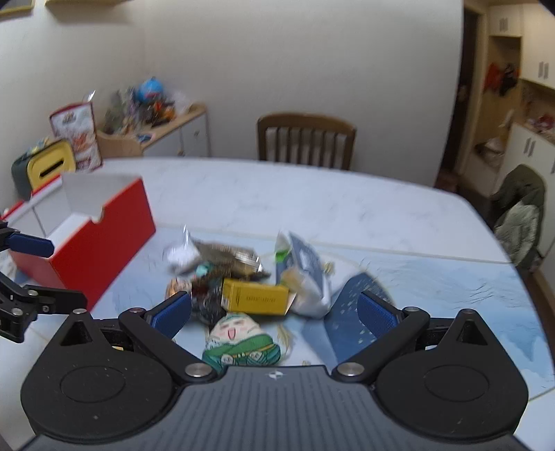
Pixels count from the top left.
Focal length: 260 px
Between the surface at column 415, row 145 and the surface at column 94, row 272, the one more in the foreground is the surface at column 94, row 272.
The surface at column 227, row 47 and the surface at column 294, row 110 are 453 mm apart.
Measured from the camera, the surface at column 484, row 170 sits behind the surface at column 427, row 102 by 975 mm.
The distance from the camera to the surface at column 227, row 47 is 973 mm.
